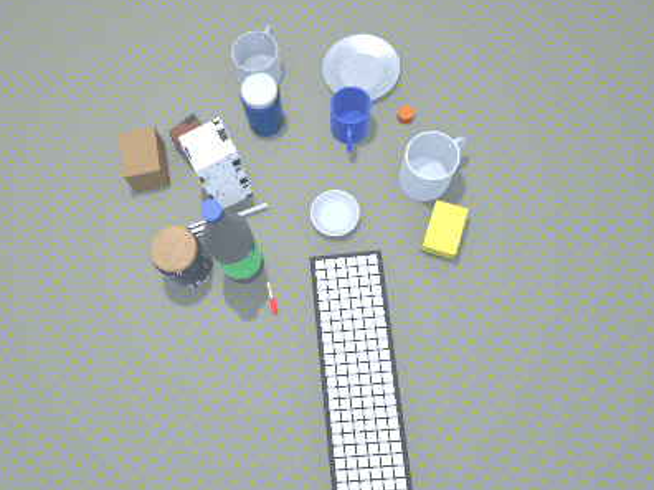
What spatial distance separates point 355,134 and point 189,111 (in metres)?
0.346

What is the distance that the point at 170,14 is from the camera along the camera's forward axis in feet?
4.028

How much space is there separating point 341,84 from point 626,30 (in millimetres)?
567

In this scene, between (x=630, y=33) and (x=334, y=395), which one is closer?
(x=334, y=395)

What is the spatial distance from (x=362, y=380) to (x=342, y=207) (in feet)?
1.054

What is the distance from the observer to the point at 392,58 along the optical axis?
1.169 m

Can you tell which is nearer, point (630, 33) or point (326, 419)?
point (326, 419)

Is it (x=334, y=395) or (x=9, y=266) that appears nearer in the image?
(x=334, y=395)

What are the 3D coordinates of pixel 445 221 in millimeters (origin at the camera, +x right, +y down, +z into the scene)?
(207, -40, 1045)

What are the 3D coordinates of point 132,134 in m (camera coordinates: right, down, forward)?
(-0.366, -0.208, 1.066)

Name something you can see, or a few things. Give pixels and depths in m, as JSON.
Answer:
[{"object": "mug", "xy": [256, 55], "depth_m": 1.190}, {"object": "bowl", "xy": [334, 213], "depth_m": 1.091}, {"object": "bottle", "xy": [232, 243], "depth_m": 0.859}, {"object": "jar", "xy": [180, 256], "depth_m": 0.943}]

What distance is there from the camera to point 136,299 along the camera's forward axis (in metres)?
1.053

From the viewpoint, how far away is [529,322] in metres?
1.035

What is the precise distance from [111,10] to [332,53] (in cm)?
50.0

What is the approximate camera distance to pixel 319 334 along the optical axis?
1.018 metres

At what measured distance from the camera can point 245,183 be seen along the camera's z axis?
3.440 feet

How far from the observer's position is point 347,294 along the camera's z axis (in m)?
1.034

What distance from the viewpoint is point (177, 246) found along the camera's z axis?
3.110 ft
